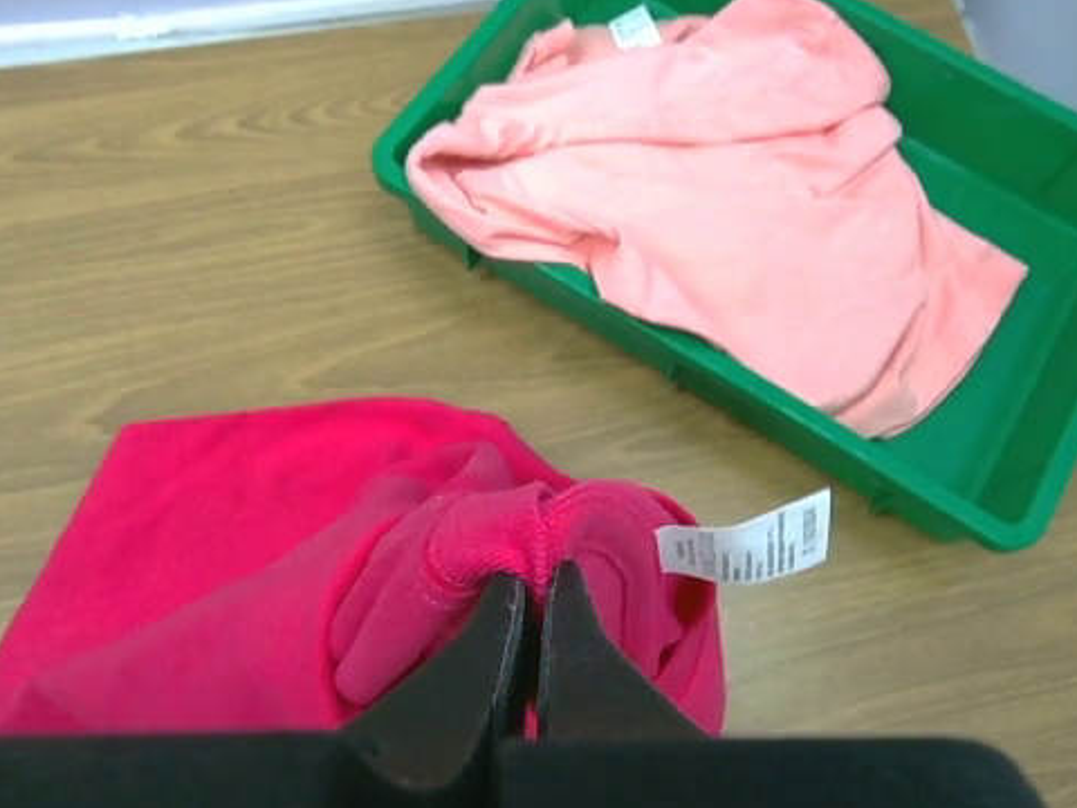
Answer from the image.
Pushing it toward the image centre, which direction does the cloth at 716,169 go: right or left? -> left
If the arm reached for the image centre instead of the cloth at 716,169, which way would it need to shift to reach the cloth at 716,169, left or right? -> right
